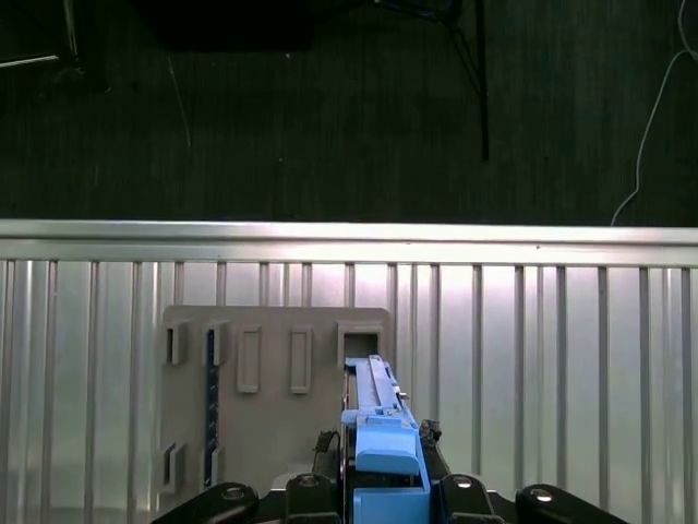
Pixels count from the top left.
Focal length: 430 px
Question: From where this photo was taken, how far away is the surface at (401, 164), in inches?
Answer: 47.2 inches

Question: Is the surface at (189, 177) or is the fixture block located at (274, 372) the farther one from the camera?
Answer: The surface at (189, 177)

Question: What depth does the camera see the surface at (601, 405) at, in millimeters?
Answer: 397 millimeters

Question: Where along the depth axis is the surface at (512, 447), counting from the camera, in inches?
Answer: 15.6 inches

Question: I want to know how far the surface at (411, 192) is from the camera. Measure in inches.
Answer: 47.1 inches

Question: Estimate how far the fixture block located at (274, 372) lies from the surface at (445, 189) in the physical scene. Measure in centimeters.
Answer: 92.8 centimeters

